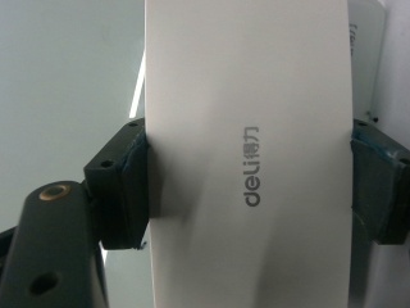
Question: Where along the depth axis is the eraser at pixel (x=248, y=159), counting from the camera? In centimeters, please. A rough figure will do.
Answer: 9 centimeters.

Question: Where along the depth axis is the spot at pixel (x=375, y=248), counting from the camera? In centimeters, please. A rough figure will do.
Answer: 10 centimeters.

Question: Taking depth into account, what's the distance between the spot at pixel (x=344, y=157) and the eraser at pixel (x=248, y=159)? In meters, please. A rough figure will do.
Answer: 0.03 meters.

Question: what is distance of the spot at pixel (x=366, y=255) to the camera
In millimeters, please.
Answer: 105 millimeters.

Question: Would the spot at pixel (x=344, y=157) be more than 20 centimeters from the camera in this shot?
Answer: No.

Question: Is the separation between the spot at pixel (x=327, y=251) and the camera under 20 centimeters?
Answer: Yes.

